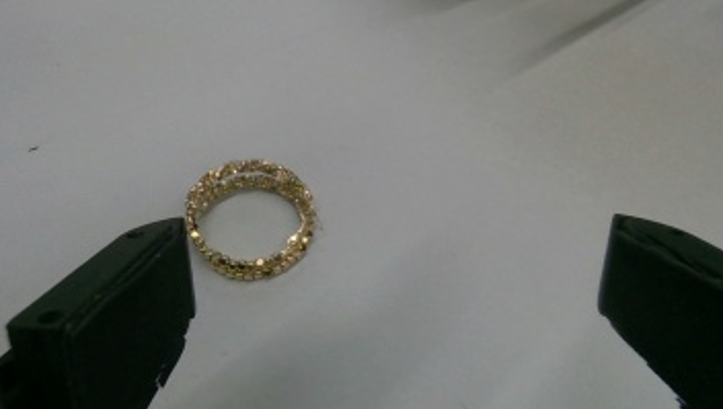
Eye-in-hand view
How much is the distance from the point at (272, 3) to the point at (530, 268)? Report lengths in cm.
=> About 21 centimeters
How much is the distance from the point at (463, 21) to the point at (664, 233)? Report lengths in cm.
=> About 23 centimeters
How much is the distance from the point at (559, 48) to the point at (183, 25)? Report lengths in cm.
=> About 22 centimeters
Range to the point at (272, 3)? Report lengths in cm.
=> About 26 centimeters
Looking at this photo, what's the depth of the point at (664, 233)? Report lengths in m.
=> About 0.08 meters
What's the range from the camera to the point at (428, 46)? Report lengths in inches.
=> About 10 inches
